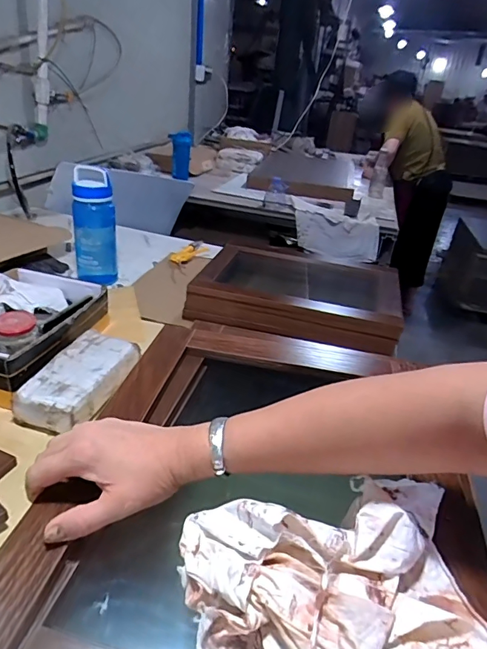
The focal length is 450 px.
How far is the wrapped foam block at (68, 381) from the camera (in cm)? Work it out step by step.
Endpoints: (29, 426), (126, 340)
True size: about 21.7 cm
Size in pixels = sqrt((126 - 29)^2 + (426 - 340)^2) = 130 px
Depth = focal length * true size / size in pixels = 450 * 21.7 / 130 = 75.1 cm
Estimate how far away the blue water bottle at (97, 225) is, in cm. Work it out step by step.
Endpoints: (91, 166), (96, 283)
True size: about 29.4 cm
Size in pixels = sqrt((96 - 91)^2 + (283 - 166)^2) = 117 px
Depth = focal length * true size / size in pixels = 450 * 29.4 / 117 = 113.1 cm
